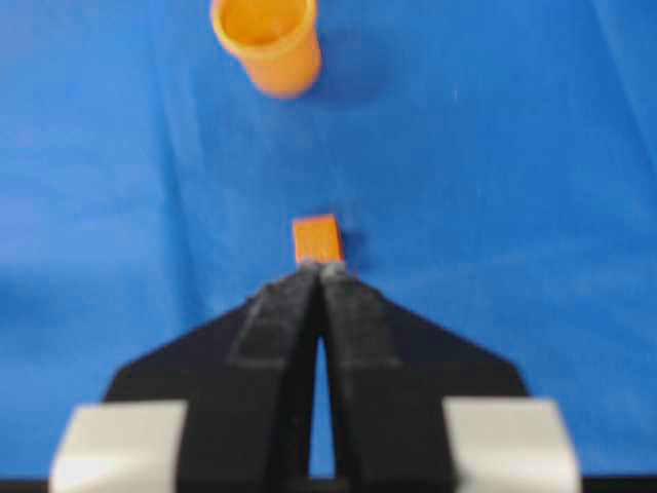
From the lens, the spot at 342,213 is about 40.3 centimeters away.
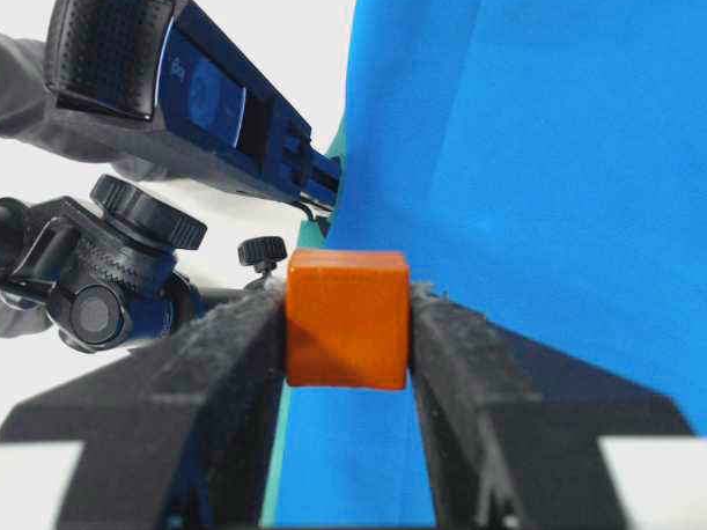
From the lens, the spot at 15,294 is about 28.1 centimeters away.
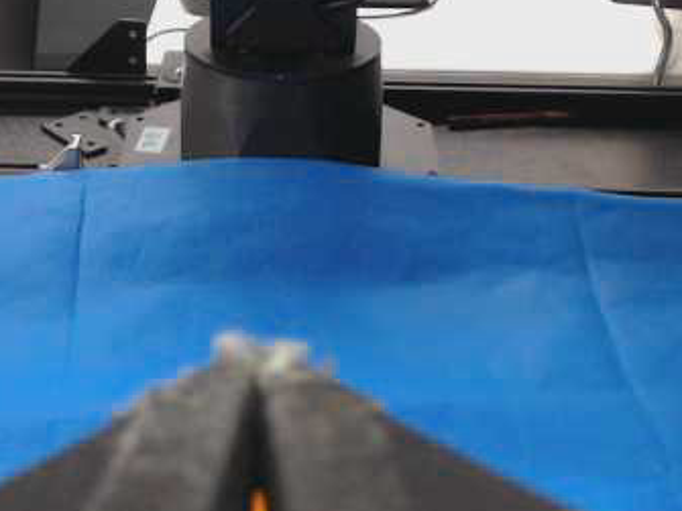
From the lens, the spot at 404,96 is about 80.1 centimeters away.
